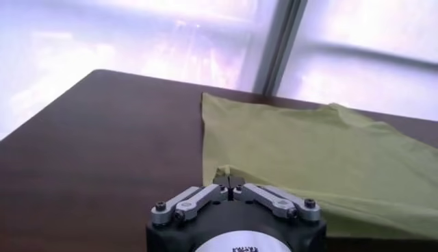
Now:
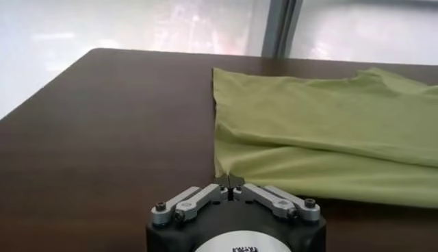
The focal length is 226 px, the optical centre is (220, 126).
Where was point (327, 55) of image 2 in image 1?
[311, 96]
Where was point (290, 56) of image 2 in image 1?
[277, 94]
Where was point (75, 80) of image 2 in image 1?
[77, 103]
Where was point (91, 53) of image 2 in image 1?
[93, 74]
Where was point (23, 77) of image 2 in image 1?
[22, 86]
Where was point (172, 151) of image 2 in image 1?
[161, 184]
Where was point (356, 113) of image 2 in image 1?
[327, 161]
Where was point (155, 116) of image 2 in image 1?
[149, 147]
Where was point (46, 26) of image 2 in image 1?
[54, 43]
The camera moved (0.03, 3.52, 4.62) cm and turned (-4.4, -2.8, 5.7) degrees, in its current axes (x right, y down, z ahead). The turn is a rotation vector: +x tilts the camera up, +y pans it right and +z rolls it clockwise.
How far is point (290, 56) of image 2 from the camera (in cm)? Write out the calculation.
In image 1: (277, 94)
Lens distortion: small
With the camera's turn undone = (277, 94) rotated by (4.4, 2.8, -5.7) degrees = (285, 69)
Disparity in y = 69 - 56 = 13 px
Pixels from centre = 69 - 126 = -57 px
Depth = (focal length * move down - pixels from centre * move ahead) / disparity = (226 * 3.52 - (-57) * 4.62) / 13 = (795.52 - (-263.34)) / 13 = 1058.86 / 13 = 81.5 cm
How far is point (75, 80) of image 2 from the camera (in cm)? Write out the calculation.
In image 1: (77, 103)
Lens distortion: small
With the camera's turn undone = (77, 103) rotated by (4.4, 2.8, -5.7) degrees = (89, 100)
Disparity in y = 100 - 80 = 20 px
Pixels from centre = 100 - 126 = -26 px
Depth = (focal length * move down - pixels from centre * move ahead) / disparity = (226 * 3.52 - (-26) * 4.62) / 20 = (795.52 - (-120.12)) / 20 = 915.64 / 20 = 45.8 cm
